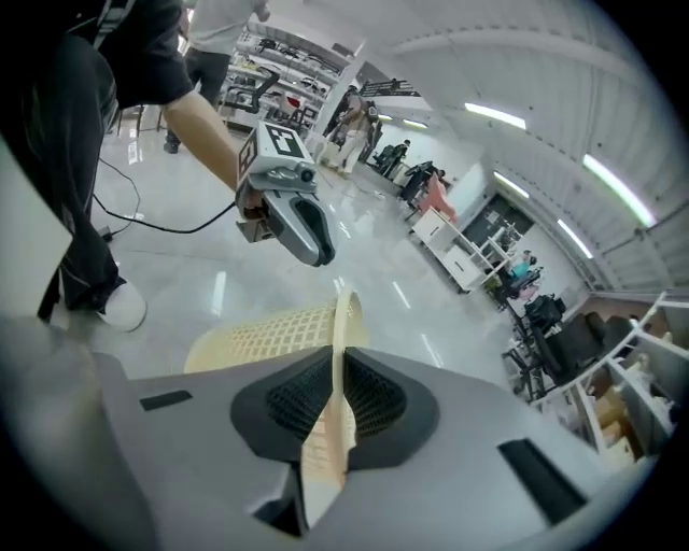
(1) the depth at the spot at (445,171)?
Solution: 397.6 cm
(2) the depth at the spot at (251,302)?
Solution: 43.7 cm
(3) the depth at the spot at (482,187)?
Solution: 400.7 cm
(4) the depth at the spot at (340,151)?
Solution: 252.0 cm
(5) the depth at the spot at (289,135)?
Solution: 18.4 cm
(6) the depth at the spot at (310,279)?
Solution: 62.9 cm
